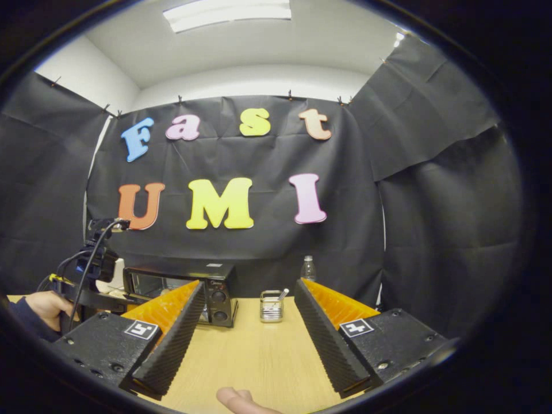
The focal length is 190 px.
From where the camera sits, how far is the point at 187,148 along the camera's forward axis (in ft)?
3.222

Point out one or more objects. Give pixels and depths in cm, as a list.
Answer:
- oven (220, 275): 48.6 cm

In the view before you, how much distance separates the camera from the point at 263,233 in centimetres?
90.9

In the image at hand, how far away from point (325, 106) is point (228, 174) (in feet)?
3.132

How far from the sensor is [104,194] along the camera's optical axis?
788 millimetres

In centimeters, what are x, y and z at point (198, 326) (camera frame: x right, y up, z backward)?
(-22.3, -42.5, -41.8)

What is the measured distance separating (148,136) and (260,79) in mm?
1505

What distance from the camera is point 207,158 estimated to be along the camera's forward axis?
3.241 feet

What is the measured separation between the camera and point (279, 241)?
2.953ft

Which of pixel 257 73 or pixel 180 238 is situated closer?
pixel 180 238

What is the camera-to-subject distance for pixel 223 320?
43.7 centimetres

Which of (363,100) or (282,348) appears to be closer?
(282,348)

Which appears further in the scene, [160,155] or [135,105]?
[135,105]

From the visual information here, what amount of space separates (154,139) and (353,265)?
1.505m

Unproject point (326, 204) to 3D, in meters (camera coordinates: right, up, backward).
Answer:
(0.276, 0.013, -0.969)

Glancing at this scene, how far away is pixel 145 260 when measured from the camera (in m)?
0.750

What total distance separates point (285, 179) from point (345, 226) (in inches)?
17.40

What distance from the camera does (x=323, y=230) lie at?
0.935 metres
